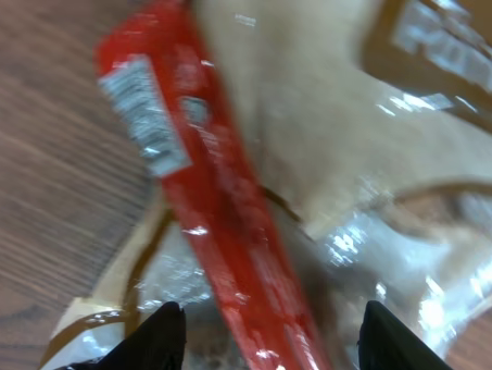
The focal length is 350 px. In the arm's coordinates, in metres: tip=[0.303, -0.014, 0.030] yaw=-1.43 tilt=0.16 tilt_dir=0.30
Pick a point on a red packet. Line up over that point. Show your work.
Red packet: pixel (159, 81)
Spot straight below the gripper: (265, 300)
Gap right in the picture ≈ -0.029 m
Gap up in the picture ≈ 0.062 m
Picture right, in the arm's axes = (cos(yaw), sin(yaw)) = (cos(-1.43), sin(-1.43)) = (0.140, -0.990)
Picture up, in the arm's axes = (-sin(yaw), cos(yaw)) = (0.990, 0.140)
Move = gap right * picture right + gap up * picture up = -0.029 * (0.140, -0.990) + 0.062 * (0.990, 0.140) = (0.057, 0.037) m
Target = tip + move = (0.303, -0.014) + (0.057, 0.037) = (0.360, 0.023) m
Length of the move = sqrt(0.057^2 + 0.037^2) = 0.068 m
Already lined up (within 0.02 m)? 0.068 >= 0.02, so no
